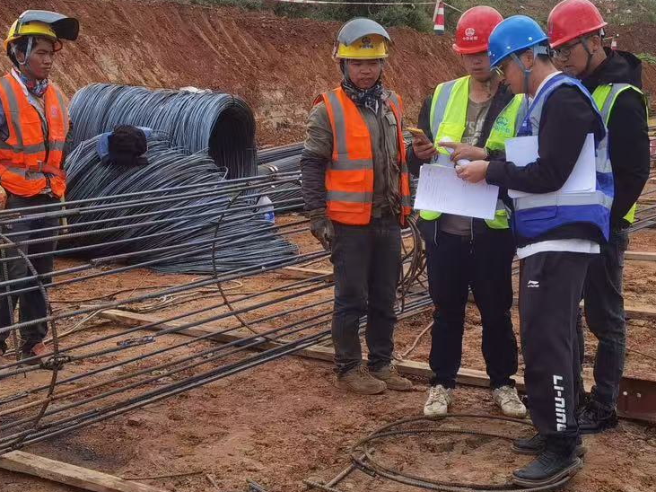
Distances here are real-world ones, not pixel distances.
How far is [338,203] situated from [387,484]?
1694mm

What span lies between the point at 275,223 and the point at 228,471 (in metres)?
4.51

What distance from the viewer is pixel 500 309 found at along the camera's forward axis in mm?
5300

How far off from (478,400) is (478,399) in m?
0.02

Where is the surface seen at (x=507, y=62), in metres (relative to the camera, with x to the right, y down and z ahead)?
(0.75, -0.77, 4.46)

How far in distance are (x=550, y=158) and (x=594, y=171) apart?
234 millimetres

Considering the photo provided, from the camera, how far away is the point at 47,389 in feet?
18.0

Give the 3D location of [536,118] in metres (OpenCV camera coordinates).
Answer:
(0.86, -0.53, 4.42)

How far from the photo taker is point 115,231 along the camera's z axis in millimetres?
9015

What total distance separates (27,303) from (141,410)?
1.22 meters

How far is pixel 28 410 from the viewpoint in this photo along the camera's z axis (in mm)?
5348

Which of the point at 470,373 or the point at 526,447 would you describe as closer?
the point at 526,447

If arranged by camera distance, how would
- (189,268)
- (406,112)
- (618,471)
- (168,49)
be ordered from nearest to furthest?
(618,471) < (189,268) < (168,49) < (406,112)

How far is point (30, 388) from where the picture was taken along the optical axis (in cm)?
580

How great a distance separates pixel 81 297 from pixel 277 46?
1137 centimetres

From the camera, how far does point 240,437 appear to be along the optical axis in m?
5.22

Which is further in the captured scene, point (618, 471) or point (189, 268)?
point (189, 268)

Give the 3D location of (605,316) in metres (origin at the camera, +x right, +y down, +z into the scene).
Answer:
(1.33, 0.34, 5.15)

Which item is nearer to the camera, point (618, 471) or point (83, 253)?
point (618, 471)

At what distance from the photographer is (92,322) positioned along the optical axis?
698 cm

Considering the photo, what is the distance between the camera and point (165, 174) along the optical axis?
872 centimetres

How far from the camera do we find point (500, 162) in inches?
172

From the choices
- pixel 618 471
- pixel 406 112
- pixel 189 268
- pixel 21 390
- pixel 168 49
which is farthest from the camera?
pixel 406 112
